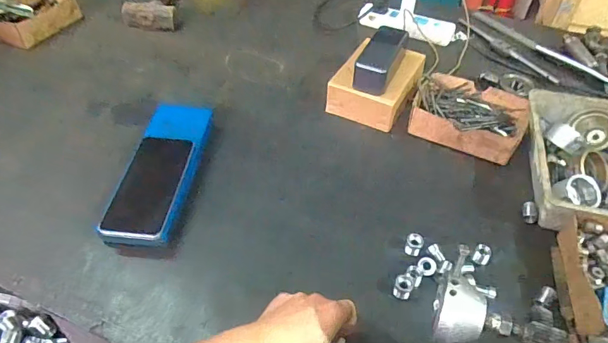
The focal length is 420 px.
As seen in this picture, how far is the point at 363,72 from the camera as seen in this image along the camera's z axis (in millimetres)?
666

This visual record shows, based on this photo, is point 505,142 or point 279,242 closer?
point 279,242

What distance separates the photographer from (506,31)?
95.3 cm

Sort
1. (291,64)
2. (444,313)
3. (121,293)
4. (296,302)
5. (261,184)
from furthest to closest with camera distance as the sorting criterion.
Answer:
(291,64) > (261,184) > (121,293) > (296,302) > (444,313)

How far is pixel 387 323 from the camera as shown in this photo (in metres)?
0.468

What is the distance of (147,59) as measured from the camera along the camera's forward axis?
2.788 feet

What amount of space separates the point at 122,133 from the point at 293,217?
327mm

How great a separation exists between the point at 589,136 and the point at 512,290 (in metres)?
0.330

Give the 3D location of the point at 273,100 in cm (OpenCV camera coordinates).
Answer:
(-5.4, -12.5, 74.9)

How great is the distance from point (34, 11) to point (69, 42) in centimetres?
9.9

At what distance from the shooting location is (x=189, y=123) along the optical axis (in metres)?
0.630

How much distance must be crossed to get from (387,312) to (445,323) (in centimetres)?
19.3

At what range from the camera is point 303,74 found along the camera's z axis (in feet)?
2.677

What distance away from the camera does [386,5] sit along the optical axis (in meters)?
0.949

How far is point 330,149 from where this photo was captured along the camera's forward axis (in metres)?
0.661

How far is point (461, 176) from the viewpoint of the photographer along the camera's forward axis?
2.118ft

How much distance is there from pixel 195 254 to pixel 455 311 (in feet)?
1.045

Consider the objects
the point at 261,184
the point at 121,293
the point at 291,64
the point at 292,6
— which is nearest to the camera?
the point at 121,293

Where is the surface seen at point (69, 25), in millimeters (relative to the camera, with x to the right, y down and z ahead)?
(-518, -322, 934)

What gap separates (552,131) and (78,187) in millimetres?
688

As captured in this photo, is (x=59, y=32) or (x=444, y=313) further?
(x=59, y=32)

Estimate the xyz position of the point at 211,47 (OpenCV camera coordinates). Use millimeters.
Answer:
(-191, -255, 872)
